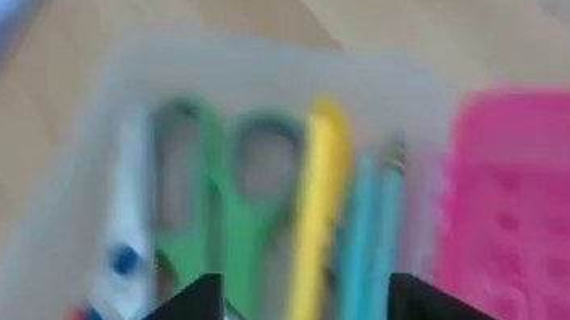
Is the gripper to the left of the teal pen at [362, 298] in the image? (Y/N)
Y

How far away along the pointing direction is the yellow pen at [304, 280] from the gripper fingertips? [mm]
62 millimetres

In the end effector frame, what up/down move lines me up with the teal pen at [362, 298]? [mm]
down 35 millimetres

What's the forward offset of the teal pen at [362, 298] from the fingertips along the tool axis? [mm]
56 millimetres

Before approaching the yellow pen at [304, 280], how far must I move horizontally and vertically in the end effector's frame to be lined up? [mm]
right 6 millimetres, down 32 millimetres

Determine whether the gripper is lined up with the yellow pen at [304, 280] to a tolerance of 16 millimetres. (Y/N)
N

